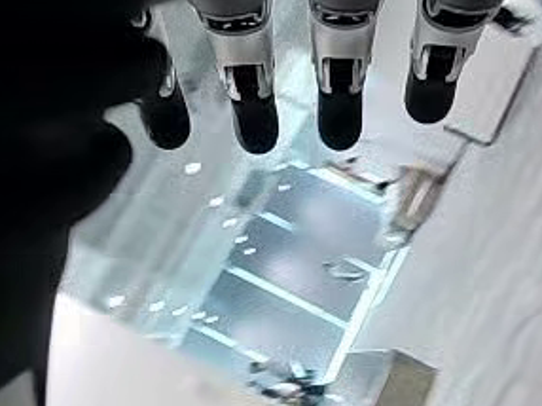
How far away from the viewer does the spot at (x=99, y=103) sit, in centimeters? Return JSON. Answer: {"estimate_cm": 6.5}
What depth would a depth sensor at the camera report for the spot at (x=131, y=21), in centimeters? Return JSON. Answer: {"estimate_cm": 6.2}
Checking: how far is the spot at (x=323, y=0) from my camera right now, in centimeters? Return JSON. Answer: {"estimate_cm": 13.0}
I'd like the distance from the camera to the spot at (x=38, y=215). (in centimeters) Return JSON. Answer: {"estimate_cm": 6.6}
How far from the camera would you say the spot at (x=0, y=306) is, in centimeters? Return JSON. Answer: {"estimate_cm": 7.1}
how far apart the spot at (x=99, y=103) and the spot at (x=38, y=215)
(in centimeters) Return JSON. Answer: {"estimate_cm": 1.3}
